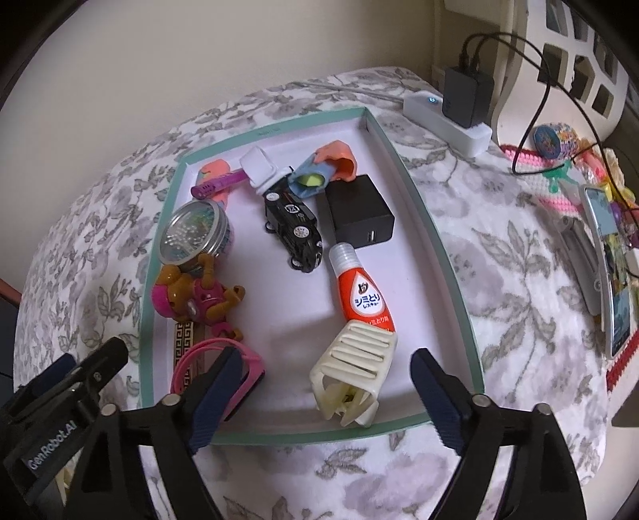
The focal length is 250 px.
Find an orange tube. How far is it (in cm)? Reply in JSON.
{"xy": [360, 297], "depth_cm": 14.8}
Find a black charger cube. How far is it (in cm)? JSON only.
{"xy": [362, 219], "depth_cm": 16.0}
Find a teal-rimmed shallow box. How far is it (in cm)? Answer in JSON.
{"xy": [415, 246], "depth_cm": 17.9}
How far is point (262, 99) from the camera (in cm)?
33.1
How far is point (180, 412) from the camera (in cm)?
6.5
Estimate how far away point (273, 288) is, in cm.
18.2
